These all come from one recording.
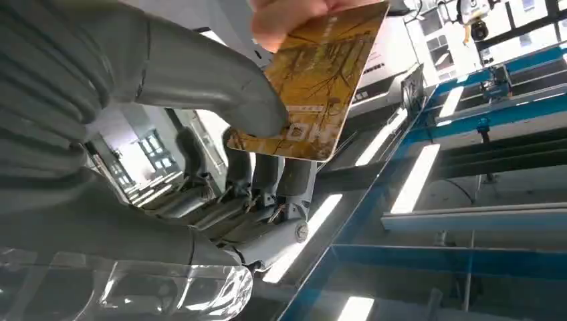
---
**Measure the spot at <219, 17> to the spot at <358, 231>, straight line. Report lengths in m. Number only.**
2.18

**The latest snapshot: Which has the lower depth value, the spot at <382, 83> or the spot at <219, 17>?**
spot at <219, 17>

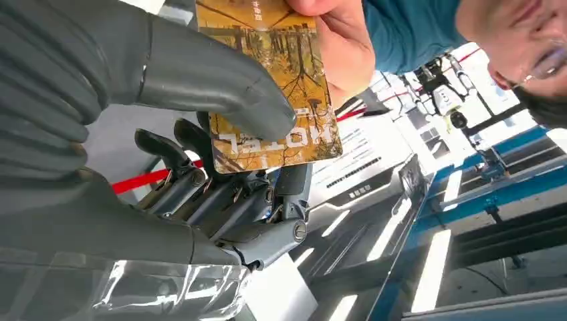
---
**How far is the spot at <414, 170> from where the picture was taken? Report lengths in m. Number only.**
4.83

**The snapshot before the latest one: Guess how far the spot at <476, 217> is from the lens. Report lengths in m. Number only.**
2.14

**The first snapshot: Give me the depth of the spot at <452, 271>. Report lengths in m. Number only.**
2.04

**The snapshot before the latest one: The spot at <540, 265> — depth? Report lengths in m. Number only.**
1.68

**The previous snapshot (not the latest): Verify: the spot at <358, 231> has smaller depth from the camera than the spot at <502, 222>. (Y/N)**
N.

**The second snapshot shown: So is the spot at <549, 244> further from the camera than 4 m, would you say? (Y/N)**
N.

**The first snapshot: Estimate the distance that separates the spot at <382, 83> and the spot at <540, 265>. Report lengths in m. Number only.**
4.87

